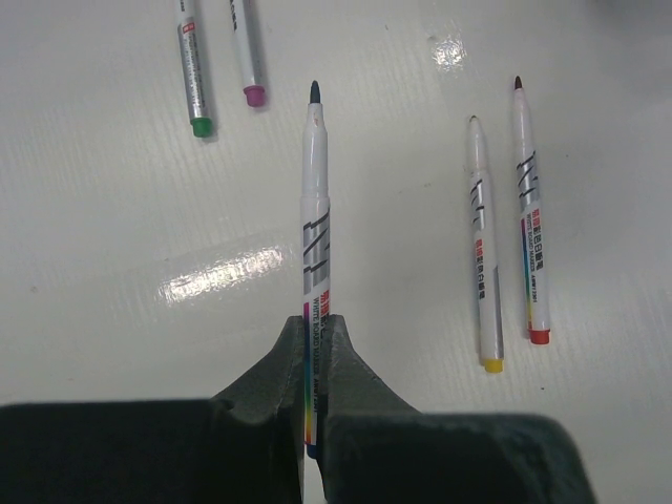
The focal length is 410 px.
In this picture, how far from the camera is the yellow-ended pen located at column 481, row 252?
A: 20.4cm
B: 12.8cm
Answer: A
Estimate how far from the lens point column 647, row 150 is.
A: 38.3cm
B: 20.6cm
Answer: B
At what distance from the camera does the green-ended pen located at column 191, row 74 appear?
A: 9.5cm
B: 4.4cm
C: 20.4cm
D: 2.0cm
Answer: C
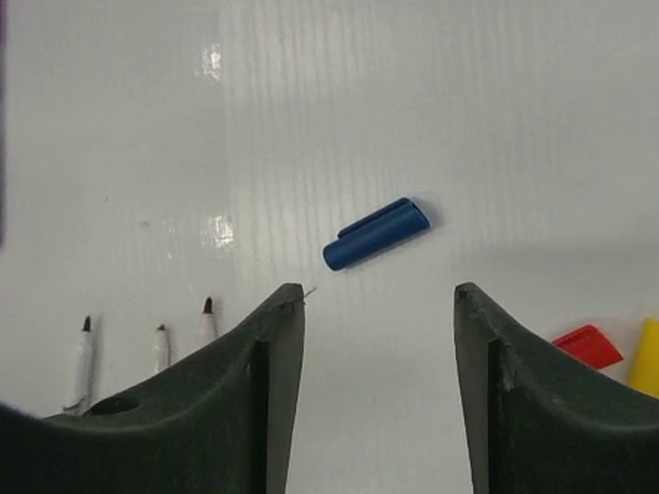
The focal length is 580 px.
In this picture, how far from the camera is the red cap located at column 587, row 345?
A: 18.6cm
B: 28.8cm
Answer: A
Estimate how far from the lens the blue cap located at column 376, row 235 is.
A: 79.5cm
B: 21.1cm
C: 41.0cm
Answer: B
At what distance from the camera does point column 335, row 294 appear?
A: 22.9cm
B: 46.3cm
C: 11.3cm
Answer: A
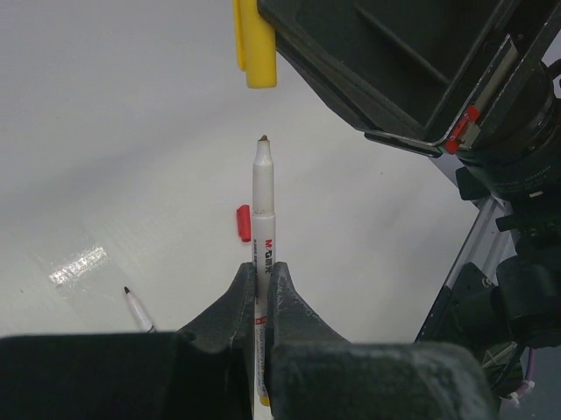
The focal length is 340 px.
In this picture, how far from the camera is point column 142, row 318?
A: 90.3cm
B: 160.5cm
C: 50.8cm
D: 28.6cm
Answer: D
Estimate how far from the lens point column 536, row 37 is.
A: 13.2cm
B: 23.6cm
C: 7.4cm
Answer: A
At what distance from the camera does the pen located at column 261, row 210 appear?
A: 5.5cm
B: 8.4cm
C: 19.6cm
D: 12.8cm
Answer: D
